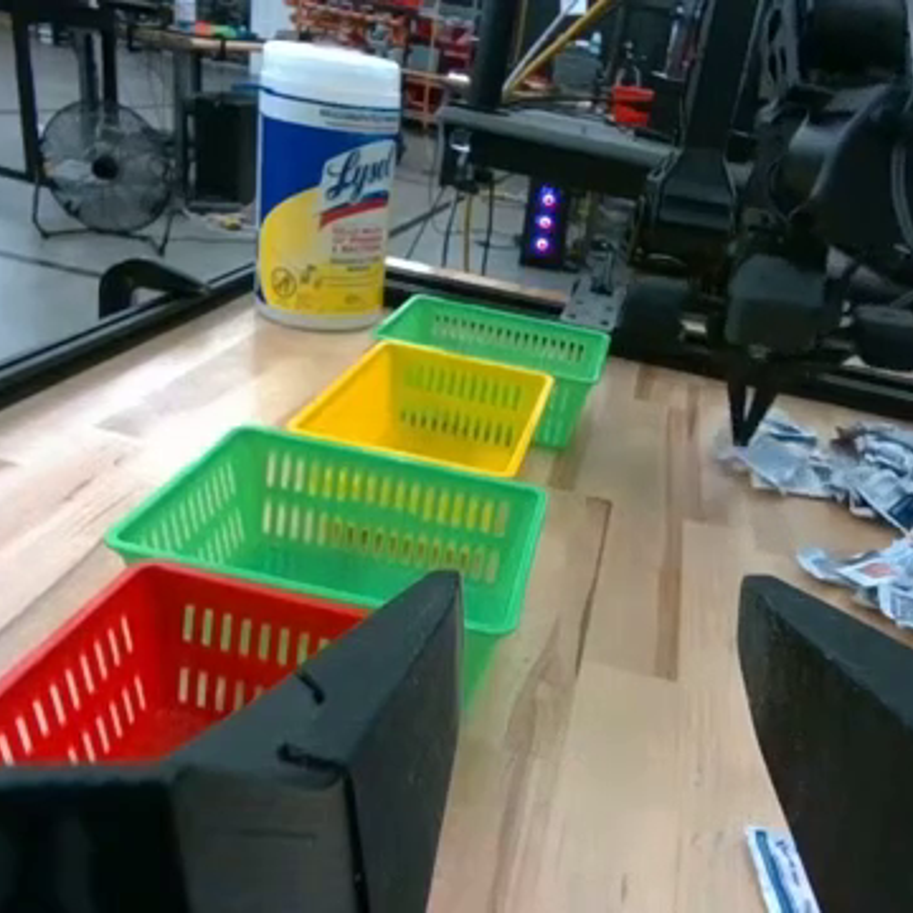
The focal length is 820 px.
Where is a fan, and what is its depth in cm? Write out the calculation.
Pixel: (105, 153)
Edge pixels: (44, 167), (173, 167)
Span in pixels = 173 − 44 = 129 px
Actual span ≈ 50.9 cm
Distance = focal length × actual span ÷ span in pixels = 820 × 50.9 ÷ 129 = 323.6 cm
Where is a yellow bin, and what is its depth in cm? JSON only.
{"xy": [427, 404], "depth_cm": 49.6}
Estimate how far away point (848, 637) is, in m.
0.084
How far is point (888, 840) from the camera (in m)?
0.070
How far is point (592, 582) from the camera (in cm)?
36.4
